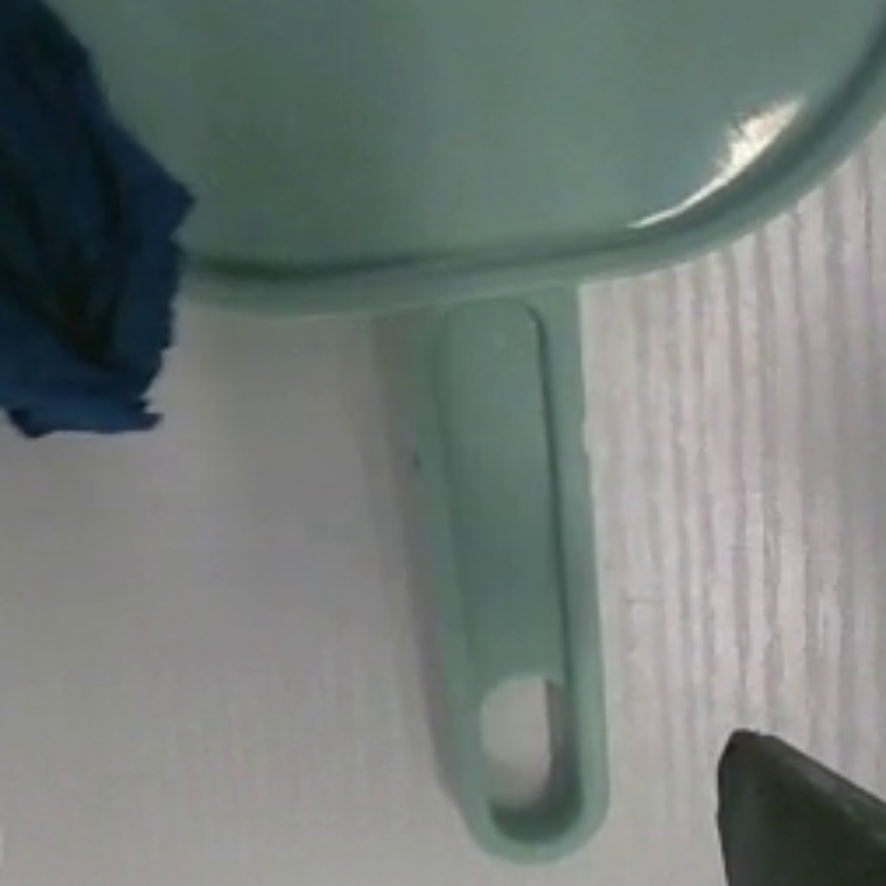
From the image, the width of the brush handle is estimated at 0.02 m.
The range from the camera to the pale green plastic dustpan at [474, 54] is 0.16 m.
Physically, the brush handle is about 0.08 m in length.
